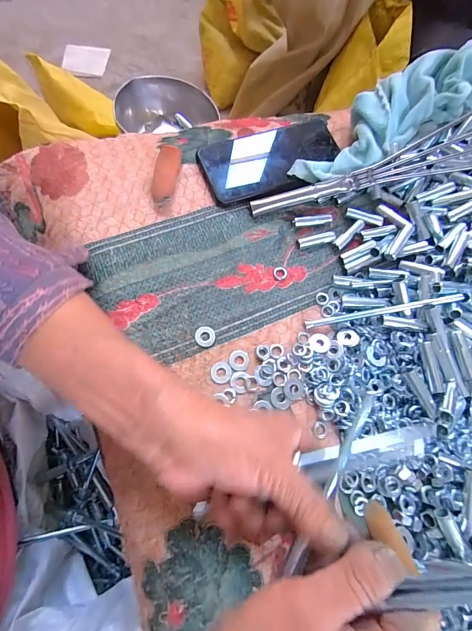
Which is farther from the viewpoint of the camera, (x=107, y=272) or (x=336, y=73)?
(x=336, y=73)

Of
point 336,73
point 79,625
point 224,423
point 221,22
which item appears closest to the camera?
point 224,423

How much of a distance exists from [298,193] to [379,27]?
0.602 m

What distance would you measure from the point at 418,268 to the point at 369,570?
0.264 metres

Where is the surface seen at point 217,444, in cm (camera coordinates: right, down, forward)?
(-1.1, 7.5, 20.4)

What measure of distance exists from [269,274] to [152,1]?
54.52 inches

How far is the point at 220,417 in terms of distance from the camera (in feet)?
0.694

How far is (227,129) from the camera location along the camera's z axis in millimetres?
411

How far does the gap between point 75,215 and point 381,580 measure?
1.197 feet

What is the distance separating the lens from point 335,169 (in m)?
0.352

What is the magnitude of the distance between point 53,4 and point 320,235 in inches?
51.82

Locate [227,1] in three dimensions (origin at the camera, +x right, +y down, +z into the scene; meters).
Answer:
(-0.025, -0.889, 0.872)

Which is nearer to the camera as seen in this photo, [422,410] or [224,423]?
[224,423]

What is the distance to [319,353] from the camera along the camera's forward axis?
0.314 meters

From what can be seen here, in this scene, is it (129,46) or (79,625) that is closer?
(79,625)

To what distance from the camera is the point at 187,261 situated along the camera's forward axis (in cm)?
33.1

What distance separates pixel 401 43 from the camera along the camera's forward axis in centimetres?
54.6

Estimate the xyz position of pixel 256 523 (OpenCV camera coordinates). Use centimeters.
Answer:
(1.3, 12.4, 21.3)

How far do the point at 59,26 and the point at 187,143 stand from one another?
1150 mm

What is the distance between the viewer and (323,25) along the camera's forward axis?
624 mm

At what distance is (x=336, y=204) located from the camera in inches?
14.47

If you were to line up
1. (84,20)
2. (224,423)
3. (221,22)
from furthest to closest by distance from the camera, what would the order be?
1. (84,20)
2. (221,22)
3. (224,423)

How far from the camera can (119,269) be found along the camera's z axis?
1.045 ft
